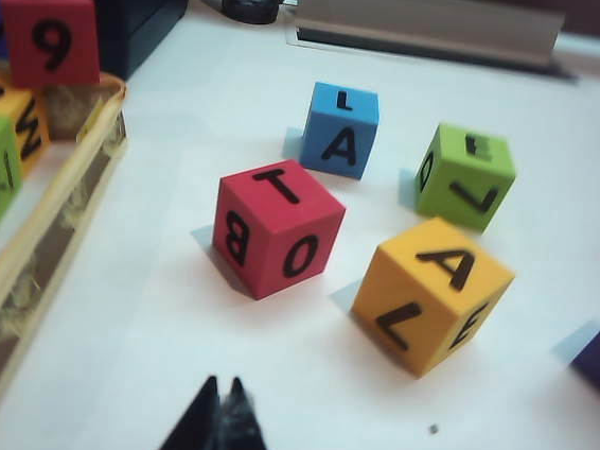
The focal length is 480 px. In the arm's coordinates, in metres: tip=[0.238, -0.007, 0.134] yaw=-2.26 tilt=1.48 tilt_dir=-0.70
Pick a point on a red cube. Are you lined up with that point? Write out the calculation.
Red cube: pixel (277, 227)
Going straight down, the gripper lands: below the image
Gap right in the image ≈ 0.020 m
Gap up in the image ≈ 0.133 m
Image right, in the arm's axes = (cos(yaw), sin(yaw)) = (cos(-2.26), sin(-2.26)) = (-0.636, -0.772)
Image up, in the arm's axes = (-sin(yaw), cos(yaw)) = (0.772, -0.636)
Move = gap right · image right + gap up · image up = 0.020 · (-0.636, -0.772) + 0.133 · (0.772, -0.636) = (0.090, -0.100) m
New position = tip + move = (0.238, -0.007) + (0.090, -0.100) = (0.328, -0.107) m
Distance to move = √(0.090² + (-0.100)²) = 0.135 m
Lined up (within 0.02 m)? 0.135 ≥ 0.02, so no
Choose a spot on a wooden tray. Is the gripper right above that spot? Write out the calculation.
Wooden tray: pixel (39, 245)
Going straight down, the gripper lands: below the image
Gap right in the image ≈ -0.089 m
Gap up in the image ≈ 0.113 m
Image right, in the arm's axes = (cos(yaw), sin(yaw)) = (cos(-2.26), sin(-2.26)) = (-0.636, -0.772)
Image up, in the arm's axes = (-sin(yaw), cos(yaw)) = (0.772, -0.636)
Move = gap right · image right + gap up · image up = -0.089 · (-0.636, -0.772) + 0.113 · (0.772, -0.636) = (0.144, -0.003) m
New position = tip + move = (0.238, -0.007) + (0.144, -0.003) = (0.382, -0.010) m
Distance to move = √(0.144² + (-0.003)²) = 0.144 m
Lined up (within 0.02 m)? 0.144 ≥ 0.02, so no
